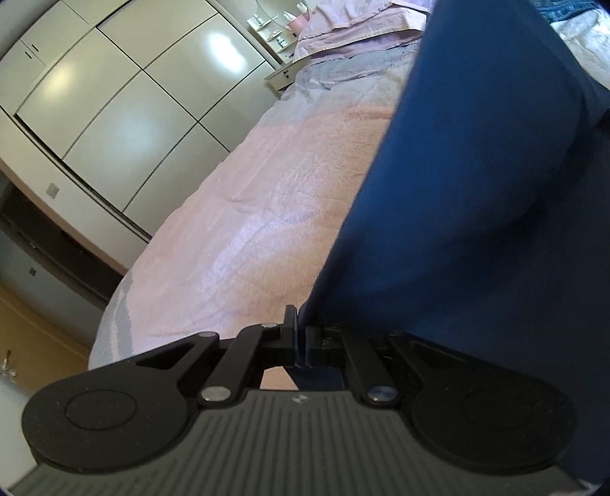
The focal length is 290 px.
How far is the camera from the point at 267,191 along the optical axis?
0.619m

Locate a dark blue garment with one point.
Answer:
(476, 183)

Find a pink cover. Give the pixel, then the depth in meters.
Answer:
(275,213), 0.526 meters

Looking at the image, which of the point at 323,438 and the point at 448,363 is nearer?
the point at 323,438

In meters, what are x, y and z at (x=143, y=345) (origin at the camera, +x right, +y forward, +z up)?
(-0.380, 0.583, -0.244)

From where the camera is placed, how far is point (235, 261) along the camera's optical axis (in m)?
0.517

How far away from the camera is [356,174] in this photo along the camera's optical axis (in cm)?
42.7

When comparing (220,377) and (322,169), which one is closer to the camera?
(220,377)

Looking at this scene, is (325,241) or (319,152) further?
(319,152)

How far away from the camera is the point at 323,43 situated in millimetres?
981

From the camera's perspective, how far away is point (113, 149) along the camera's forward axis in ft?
5.025

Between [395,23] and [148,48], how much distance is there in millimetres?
1733

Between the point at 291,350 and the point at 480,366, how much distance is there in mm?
67

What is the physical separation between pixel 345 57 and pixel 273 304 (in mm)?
1023

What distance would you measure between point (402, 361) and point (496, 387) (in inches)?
1.21

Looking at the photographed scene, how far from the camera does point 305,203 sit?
1.549ft

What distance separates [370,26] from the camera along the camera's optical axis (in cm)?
78.0

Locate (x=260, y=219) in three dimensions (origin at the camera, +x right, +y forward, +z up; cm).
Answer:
(-7.6, 54.9, 5.0)

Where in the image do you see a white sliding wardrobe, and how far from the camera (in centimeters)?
(126, 111), 151.0 centimeters

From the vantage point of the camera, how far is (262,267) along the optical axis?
443 millimetres
